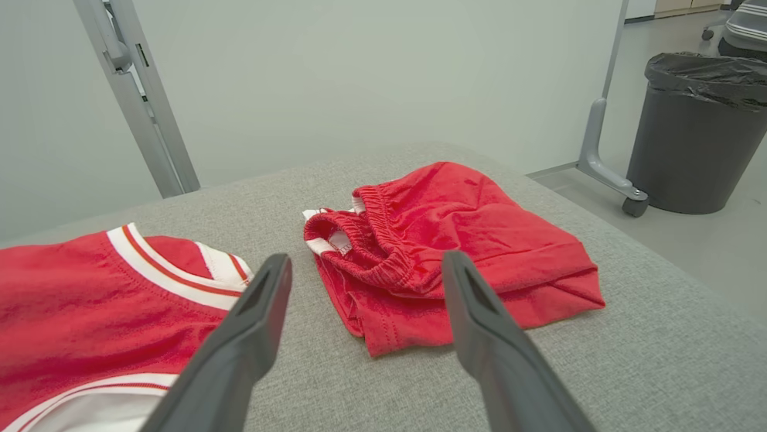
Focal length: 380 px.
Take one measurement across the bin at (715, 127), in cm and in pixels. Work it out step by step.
Actual size ≈ 37.0 cm
Opposite edges: (701, 213), (727, 57)
Size in the image = sqrt((727 - 701)^2 + (213 - 57)^2) = 158 px
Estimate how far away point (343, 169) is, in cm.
45.6
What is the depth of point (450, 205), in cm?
28.1
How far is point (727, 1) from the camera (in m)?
3.087
